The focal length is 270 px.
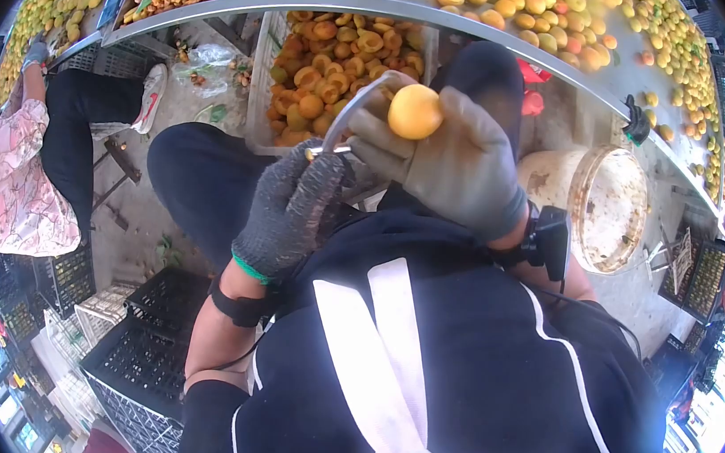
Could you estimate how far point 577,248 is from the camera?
0.497m

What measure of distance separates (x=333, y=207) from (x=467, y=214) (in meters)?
0.115

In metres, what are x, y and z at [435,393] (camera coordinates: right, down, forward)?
(0.042, 0.097, 0.134)

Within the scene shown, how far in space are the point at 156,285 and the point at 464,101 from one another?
1021 millimetres

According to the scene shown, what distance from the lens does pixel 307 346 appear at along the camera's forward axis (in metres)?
0.185

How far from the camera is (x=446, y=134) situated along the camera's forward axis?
0.210m

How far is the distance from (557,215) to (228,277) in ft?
0.989

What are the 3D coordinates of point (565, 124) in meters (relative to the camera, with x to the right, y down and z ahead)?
(0.778, -0.395, 0.781)

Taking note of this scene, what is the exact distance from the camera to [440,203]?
0.728 ft

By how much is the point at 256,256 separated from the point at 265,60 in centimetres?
45.5

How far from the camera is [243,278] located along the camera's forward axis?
234mm

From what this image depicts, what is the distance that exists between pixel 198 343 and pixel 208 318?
0.043 m

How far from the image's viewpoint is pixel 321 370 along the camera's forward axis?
16.3 centimetres

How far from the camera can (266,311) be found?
27.0cm

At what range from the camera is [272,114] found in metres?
0.534

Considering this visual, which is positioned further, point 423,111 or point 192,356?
point 192,356

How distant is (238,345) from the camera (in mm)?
262

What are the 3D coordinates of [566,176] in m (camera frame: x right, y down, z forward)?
(0.499, -0.124, 0.525)

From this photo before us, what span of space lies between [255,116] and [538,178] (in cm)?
72.8
